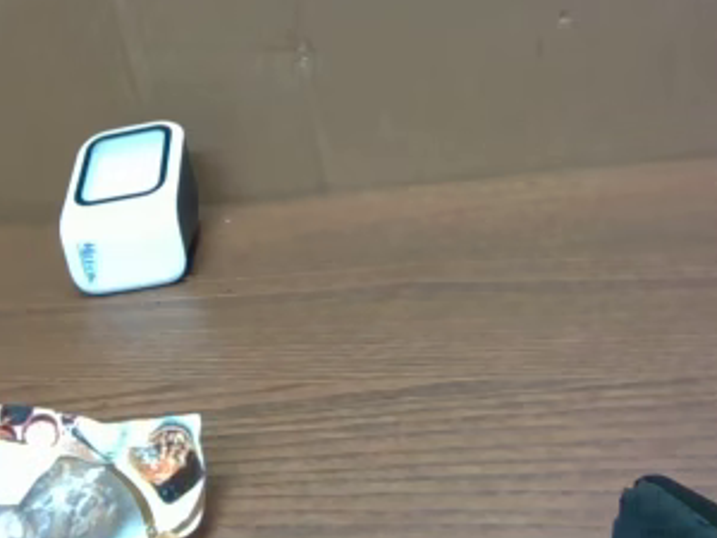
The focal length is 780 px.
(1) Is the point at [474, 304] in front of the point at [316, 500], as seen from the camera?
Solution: No.
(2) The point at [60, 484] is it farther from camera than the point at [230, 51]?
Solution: No.
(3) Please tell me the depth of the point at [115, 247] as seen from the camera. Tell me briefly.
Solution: Estimated at 21.0 in.
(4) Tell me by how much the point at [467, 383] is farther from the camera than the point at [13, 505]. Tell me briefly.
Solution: Approximately 3.2 in.
